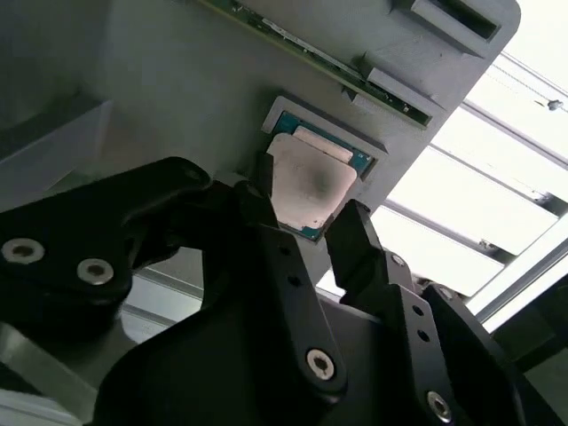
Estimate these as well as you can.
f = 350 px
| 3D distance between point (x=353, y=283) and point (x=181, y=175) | 0.07 m |
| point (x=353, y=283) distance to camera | 0.13 m |
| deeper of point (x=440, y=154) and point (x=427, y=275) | point (x=427, y=275) |
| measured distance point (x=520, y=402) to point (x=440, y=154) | 0.12 m |
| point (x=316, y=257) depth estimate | 0.20 m |
